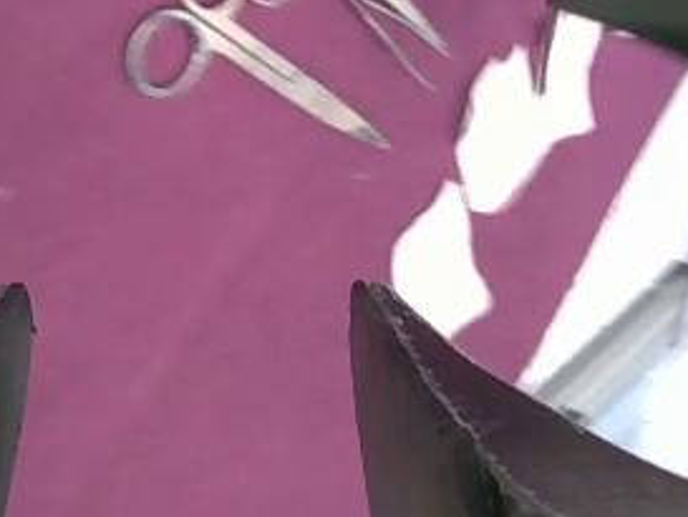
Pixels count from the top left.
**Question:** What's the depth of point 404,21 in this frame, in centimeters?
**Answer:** 36

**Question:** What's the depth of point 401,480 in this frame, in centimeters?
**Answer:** 11

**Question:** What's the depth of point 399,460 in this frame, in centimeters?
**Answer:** 11

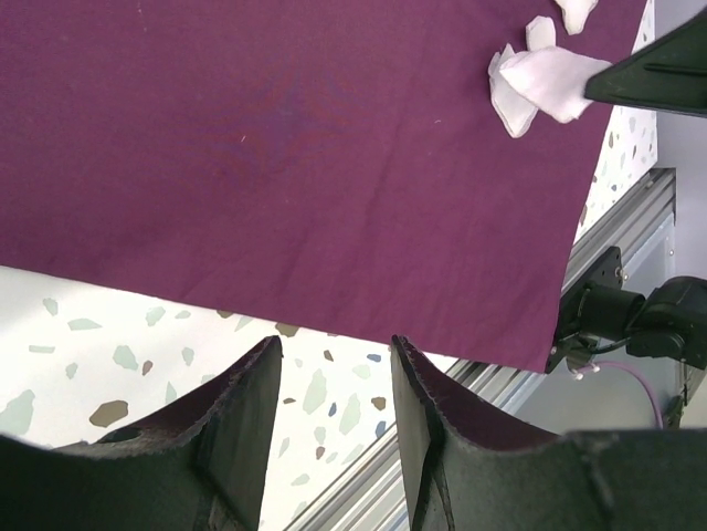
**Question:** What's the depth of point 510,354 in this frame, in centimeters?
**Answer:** 47

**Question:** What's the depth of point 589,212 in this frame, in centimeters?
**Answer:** 52

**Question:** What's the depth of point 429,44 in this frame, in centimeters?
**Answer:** 32

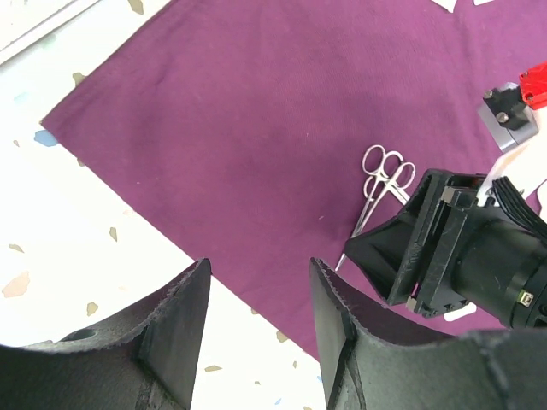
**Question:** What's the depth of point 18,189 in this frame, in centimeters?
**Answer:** 20

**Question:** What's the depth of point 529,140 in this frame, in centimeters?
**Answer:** 19

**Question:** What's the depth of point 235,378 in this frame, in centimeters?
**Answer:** 32

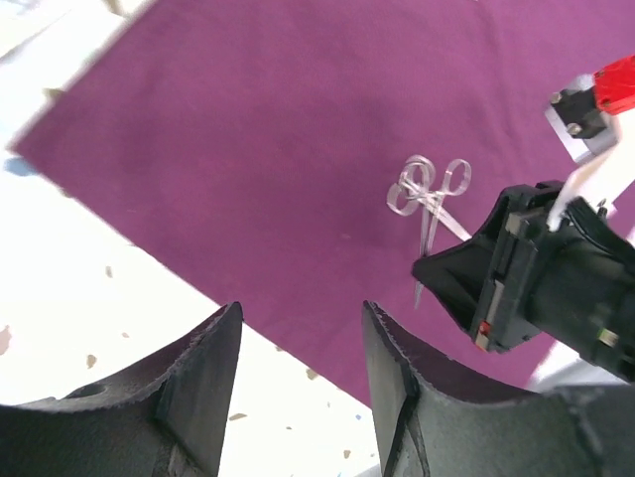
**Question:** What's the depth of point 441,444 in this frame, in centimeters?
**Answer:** 6

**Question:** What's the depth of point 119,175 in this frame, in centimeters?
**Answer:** 22

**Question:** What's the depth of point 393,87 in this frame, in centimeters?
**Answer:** 30

